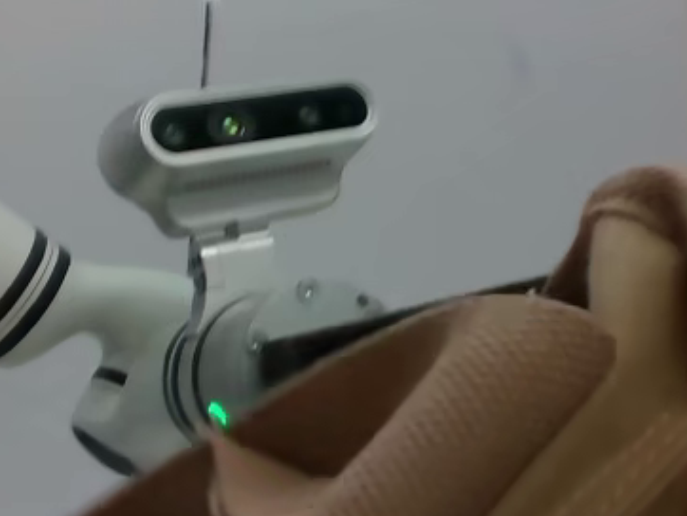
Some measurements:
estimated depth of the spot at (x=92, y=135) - 77.4 centimetres
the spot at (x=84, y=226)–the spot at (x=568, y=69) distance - 36.7 centimetres
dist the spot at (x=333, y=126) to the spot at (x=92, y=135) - 44.0 centimetres
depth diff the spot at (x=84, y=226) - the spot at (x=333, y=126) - 40.9 centimetres
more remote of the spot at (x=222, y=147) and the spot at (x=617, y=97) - The spot at (x=617, y=97)
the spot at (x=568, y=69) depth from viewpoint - 85.1 centimetres
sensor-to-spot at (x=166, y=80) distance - 78.4 centimetres
